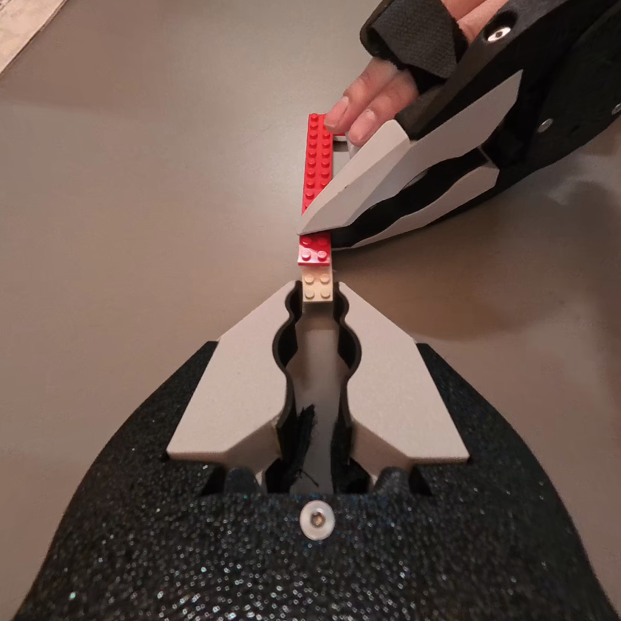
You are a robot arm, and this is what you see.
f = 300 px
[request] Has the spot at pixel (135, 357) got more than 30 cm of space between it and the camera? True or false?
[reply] False.
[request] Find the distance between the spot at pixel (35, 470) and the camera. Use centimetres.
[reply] 14.8 cm, roughly.
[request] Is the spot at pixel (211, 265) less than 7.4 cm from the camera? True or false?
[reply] False.
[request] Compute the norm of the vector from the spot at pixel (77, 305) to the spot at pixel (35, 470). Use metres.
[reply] Around 0.086 m.
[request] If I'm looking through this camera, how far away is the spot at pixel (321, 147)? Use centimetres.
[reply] That's 17.4 cm.
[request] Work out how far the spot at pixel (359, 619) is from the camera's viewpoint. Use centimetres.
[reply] Around 3.9 cm.
